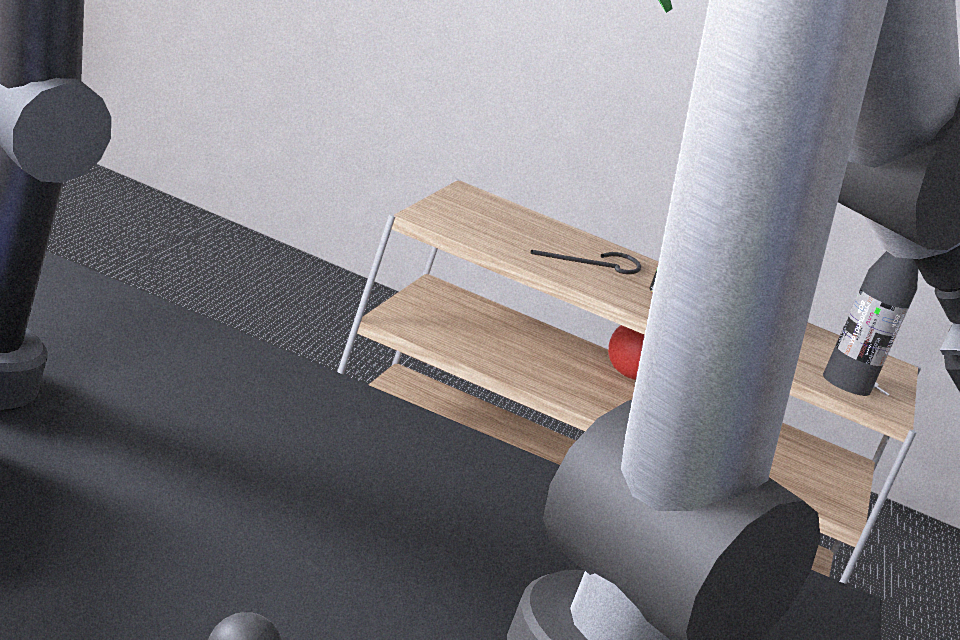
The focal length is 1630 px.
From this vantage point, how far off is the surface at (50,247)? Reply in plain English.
Close to 350.7 centimeters.
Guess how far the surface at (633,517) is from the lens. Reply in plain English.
The camera is 90.4 centimeters from the surface at (633,517).
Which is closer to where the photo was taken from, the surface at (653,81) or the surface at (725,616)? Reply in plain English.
The surface at (725,616) sits closer.
